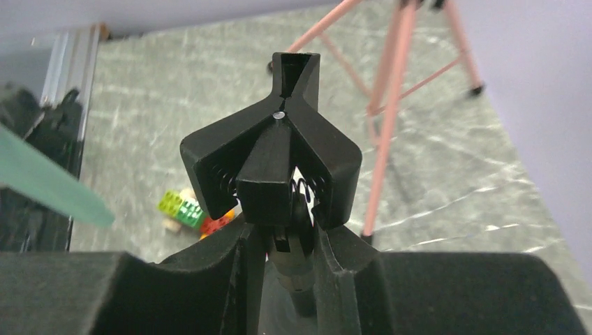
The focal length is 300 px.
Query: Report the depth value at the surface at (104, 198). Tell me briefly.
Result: Estimated at 47.4 cm.
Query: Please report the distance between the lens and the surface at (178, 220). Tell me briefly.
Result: Roughly 40.9 cm from the viewpoint.
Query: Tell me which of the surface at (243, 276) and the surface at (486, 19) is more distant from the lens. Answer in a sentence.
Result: I think the surface at (486, 19).
